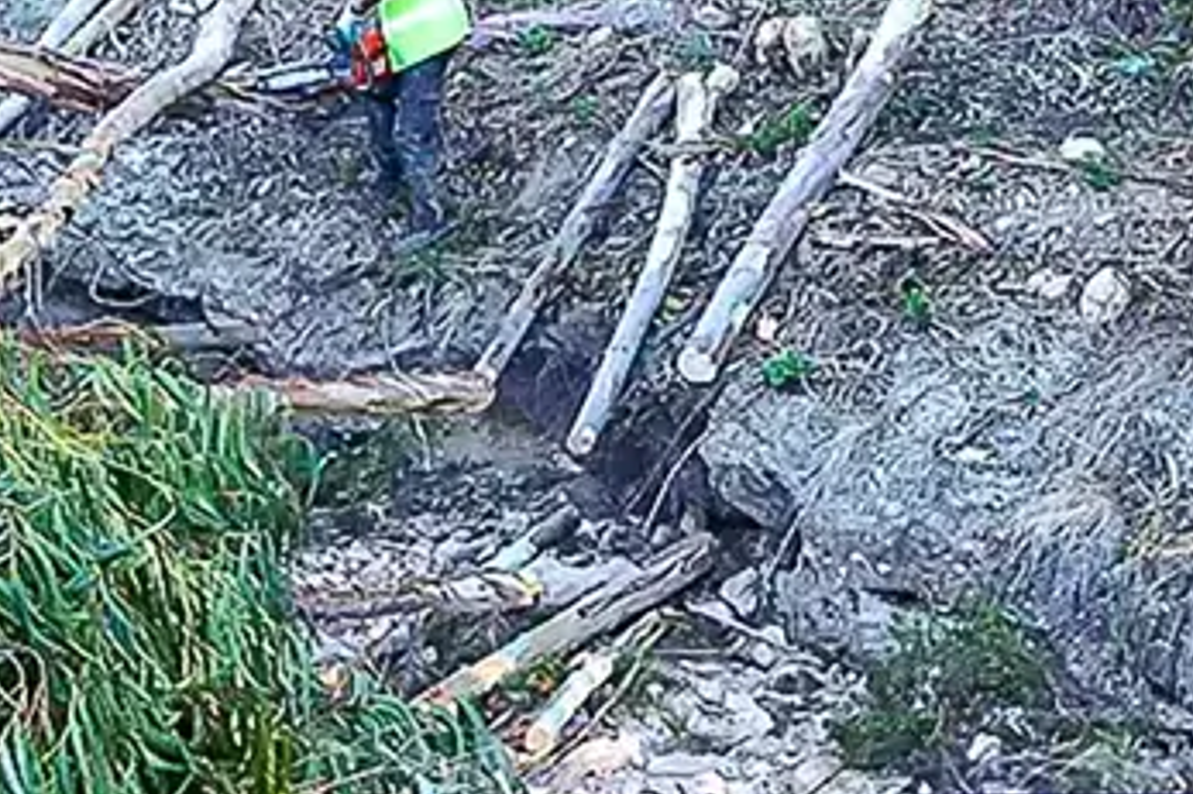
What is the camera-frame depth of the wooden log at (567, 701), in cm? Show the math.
Opposite edges: (606, 653), (523, 759)
Physical size across the line of sight ≈ 31.5 cm
Size in pixels = √((606 - 523)² + (759 - 653)²) = 135 px
Focal length ≈ 2660 px
Depth = focal length × physical size / size in pixels = 2660 × 31.5 / 135 = 620.7 cm
